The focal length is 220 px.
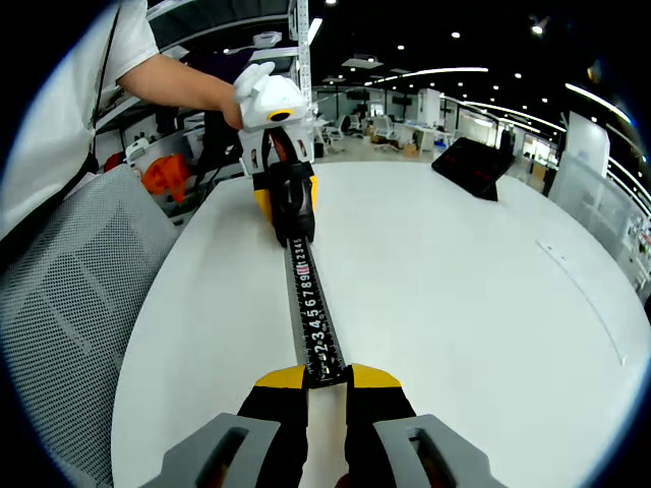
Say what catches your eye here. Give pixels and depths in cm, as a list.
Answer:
- blade [309, 315]: 14.9 cm

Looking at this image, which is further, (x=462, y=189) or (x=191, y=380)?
(x=462, y=189)

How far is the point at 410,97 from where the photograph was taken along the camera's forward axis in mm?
4138

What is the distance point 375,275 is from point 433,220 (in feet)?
0.511

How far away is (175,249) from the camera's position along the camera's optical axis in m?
0.249

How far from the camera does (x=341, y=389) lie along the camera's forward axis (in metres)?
0.113

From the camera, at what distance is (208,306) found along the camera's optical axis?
0.172m

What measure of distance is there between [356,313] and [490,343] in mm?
120

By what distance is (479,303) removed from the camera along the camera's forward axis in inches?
6.44

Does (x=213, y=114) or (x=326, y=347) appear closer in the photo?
(x=326, y=347)

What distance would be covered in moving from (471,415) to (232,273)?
0.244m

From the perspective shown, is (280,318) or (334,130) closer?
(280,318)

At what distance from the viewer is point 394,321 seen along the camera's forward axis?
15.9cm

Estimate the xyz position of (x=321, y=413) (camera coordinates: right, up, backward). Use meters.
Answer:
(-0.004, -0.094, -0.106)

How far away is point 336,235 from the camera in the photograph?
0.841ft

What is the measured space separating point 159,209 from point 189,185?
83.8 cm

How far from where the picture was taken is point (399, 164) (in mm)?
537

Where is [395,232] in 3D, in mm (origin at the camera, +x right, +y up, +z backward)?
(83, 32, -259)
